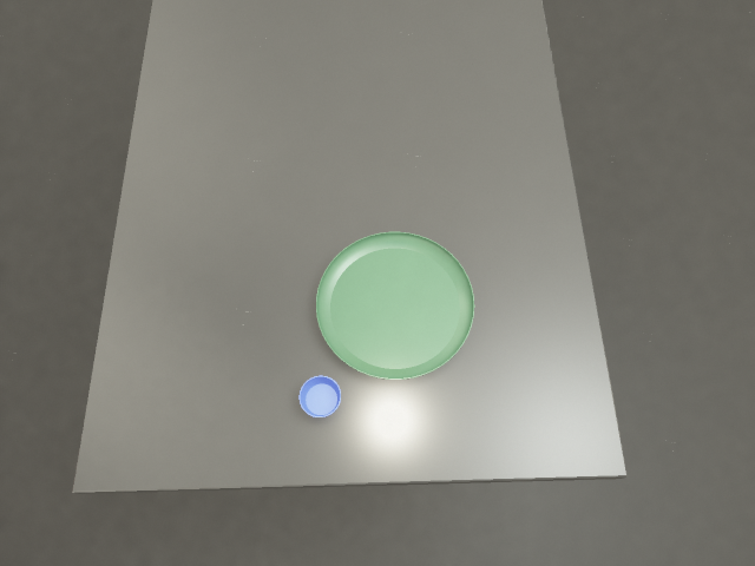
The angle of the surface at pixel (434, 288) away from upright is 90°.
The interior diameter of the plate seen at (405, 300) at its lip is 22.9 centimetres.
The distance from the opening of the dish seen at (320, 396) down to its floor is 1.9 centimetres.
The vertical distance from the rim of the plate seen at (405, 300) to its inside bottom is 1.7 centimetres.
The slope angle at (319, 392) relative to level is 1°.
